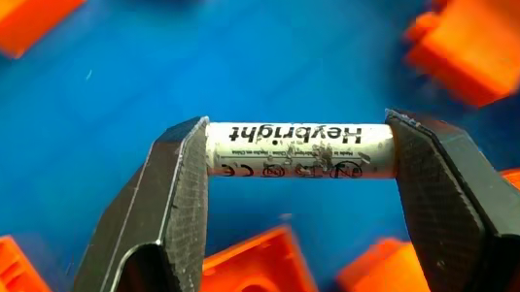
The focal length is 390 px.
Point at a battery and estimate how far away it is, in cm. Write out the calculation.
Location: (295, 148)
Opposite edges: (299, 177), (300, 124)
Apparent size = √((300 - 299)² + (177 - 124)²) = 53 px
Actual size ≈ 1.4 cm
Depth = focal length × actual size / apparent size = 390 × 1.4 / 53 = 10.3 cm
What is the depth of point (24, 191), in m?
0.117
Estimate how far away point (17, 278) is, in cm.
10.2
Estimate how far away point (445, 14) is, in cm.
11.6
